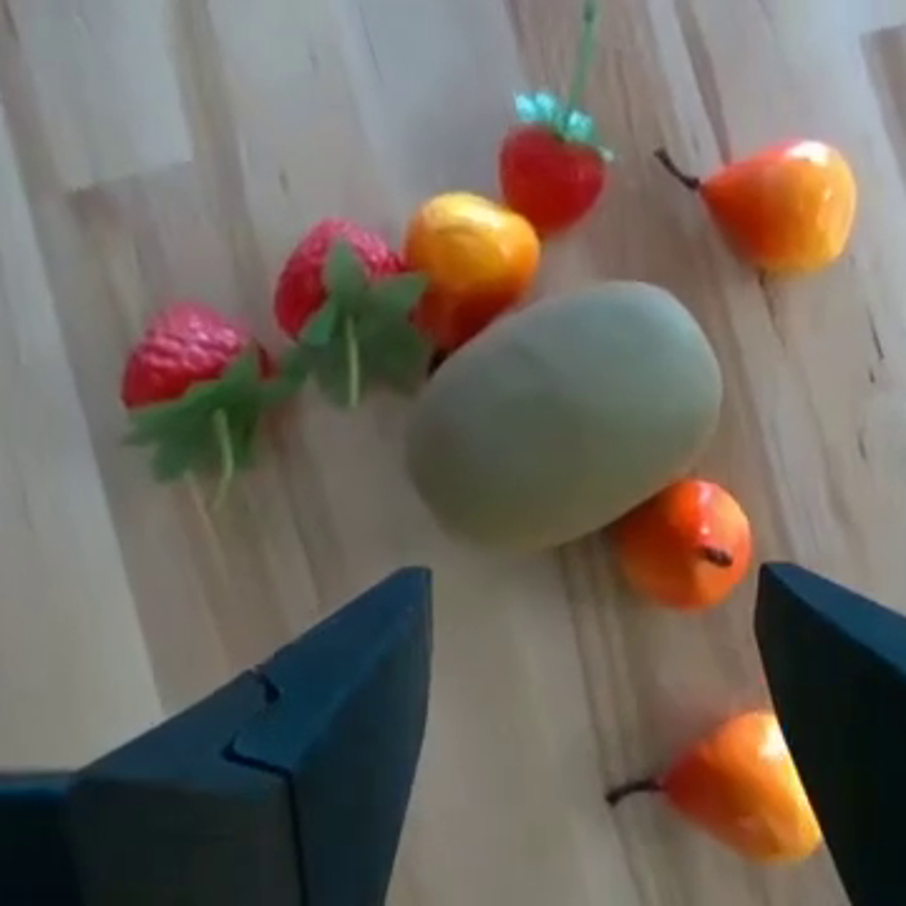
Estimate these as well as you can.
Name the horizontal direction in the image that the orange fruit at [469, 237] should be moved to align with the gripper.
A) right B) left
A)
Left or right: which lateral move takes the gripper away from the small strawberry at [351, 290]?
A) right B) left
A)
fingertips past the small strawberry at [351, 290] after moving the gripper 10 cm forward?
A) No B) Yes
B)
